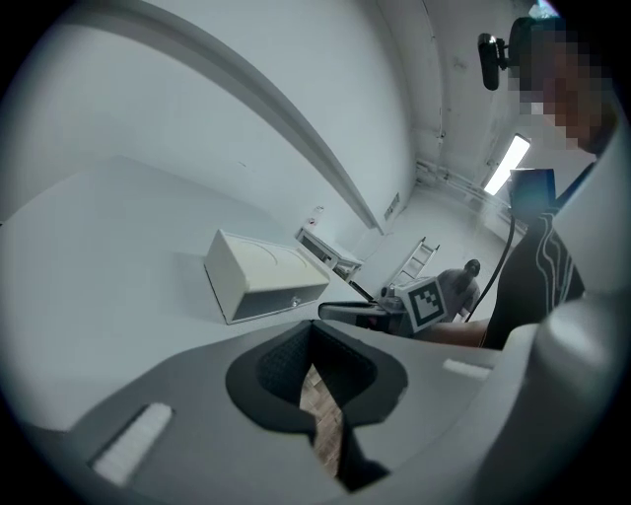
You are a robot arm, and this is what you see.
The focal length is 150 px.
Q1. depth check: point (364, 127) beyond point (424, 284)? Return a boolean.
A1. true

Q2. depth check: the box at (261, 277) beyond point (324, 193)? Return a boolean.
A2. false

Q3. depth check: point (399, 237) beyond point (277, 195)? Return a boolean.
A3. true

